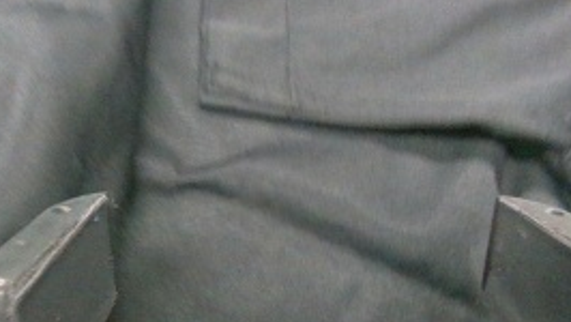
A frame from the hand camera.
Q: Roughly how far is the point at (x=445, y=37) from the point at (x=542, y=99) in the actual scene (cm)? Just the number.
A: 3.4
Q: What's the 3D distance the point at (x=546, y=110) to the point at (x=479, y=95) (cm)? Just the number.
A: 1.9
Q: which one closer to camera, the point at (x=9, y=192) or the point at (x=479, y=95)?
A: point at (x=9, y=192)
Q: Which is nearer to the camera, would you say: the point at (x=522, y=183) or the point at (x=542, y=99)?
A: point at (x=522, y=183)
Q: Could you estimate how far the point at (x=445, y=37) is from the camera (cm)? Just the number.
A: 15.4
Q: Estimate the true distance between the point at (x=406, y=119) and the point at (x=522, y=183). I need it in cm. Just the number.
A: 3.5
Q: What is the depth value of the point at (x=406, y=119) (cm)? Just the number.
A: 13.7
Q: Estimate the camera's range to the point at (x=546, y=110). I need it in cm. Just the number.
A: 14.1
